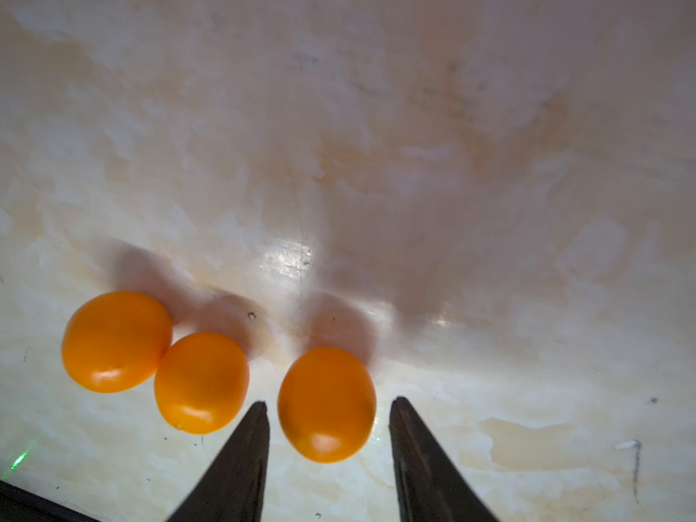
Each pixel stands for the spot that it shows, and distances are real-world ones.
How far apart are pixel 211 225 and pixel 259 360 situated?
0.056m

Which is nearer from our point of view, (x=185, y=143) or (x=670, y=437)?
(x=185, y=143)

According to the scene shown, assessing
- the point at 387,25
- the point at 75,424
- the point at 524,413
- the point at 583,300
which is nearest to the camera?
the point at 387,25

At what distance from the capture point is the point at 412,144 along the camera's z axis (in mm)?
79

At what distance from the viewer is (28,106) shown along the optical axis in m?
0.086

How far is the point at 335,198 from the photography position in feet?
0.287

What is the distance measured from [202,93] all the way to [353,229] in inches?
2.23

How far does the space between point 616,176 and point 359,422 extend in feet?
0.305

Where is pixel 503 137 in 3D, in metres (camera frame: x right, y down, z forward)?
(0.039, -0.029, 0.076)

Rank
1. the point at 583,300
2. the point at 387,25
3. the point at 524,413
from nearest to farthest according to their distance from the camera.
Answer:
the point at 387,25
the point at 583,300
the point at 524,413

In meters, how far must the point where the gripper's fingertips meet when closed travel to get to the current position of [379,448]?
0.053

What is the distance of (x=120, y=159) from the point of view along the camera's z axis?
0.090m

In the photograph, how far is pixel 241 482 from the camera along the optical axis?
6.9 centimetres

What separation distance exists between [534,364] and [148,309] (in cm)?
13.6

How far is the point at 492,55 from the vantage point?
0.225ft

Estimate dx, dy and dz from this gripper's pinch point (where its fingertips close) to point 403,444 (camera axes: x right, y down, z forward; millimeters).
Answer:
(22, 0, -12)

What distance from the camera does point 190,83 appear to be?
0.256 feet

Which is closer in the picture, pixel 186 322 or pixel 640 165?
pixel 640 165

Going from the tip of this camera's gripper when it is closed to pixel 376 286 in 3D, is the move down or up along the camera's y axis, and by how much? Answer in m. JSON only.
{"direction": "up", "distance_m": 0.039}

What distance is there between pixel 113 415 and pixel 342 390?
146mm

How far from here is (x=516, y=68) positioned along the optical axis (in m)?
0.069

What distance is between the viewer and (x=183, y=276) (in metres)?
0.107

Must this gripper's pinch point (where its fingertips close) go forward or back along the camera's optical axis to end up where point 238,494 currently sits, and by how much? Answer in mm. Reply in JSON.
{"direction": "back", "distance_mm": 30}

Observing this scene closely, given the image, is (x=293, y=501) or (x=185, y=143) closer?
(x=185, y=143)

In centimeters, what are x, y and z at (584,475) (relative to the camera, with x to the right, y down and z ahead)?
(9.2, 7.8, 12.4)

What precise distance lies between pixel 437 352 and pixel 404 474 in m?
0.038

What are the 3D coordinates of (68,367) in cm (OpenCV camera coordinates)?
(-9.2, 3.3, 9.2)
